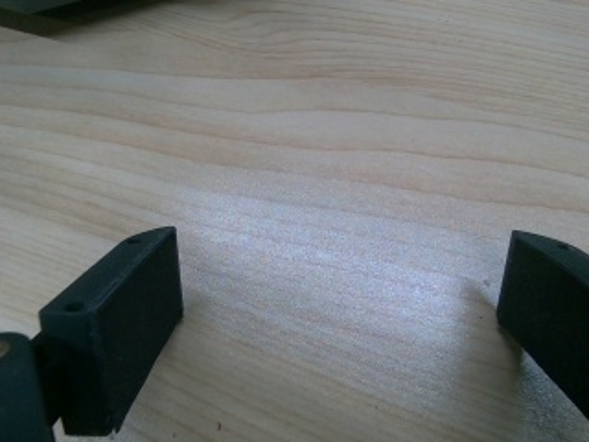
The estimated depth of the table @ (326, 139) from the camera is 17.6 cm.
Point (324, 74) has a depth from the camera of 19.7 cm.
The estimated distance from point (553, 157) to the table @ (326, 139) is 9.8 cm.
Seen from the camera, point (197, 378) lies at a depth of 12.8 cm.
